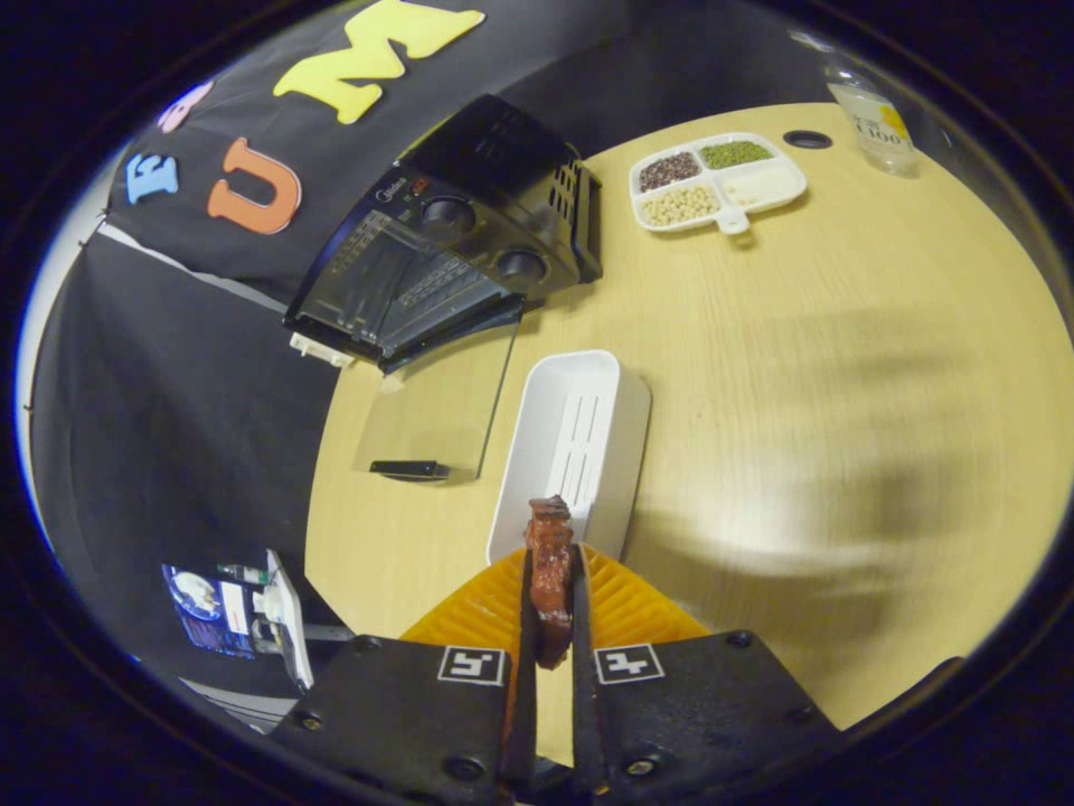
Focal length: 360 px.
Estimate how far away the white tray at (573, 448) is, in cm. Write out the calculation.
Actual span ≈ 8.1 cm
Edges: (511, 449), (638, 475)
Apparent span = √((638 - 511)² + (475 - 449)²) = 130 px
Distance = focal length · actual span / apparent span = 360 · 8.1 / 130 = 22.4 cm
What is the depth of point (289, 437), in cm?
74.8
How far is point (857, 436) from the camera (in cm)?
13.8
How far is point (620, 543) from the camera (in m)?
0.198
